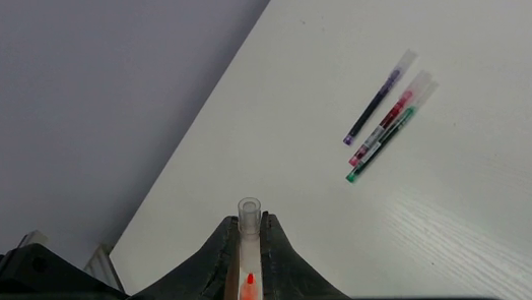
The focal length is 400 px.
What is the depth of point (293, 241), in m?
0.112
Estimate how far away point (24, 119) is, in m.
0.644
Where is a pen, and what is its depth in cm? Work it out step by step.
Location: (407, 59)
Endpoints: (344, 143), (413, 52)
Apparent size = √((413 - 344)² + (143 - 52)²) = 114 px
Physical size ≈ 14.1 cm
Depth = focal length × physical size / apparent size = 400 × 14.1 / 114 = 49.5 cm
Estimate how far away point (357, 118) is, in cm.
51.8
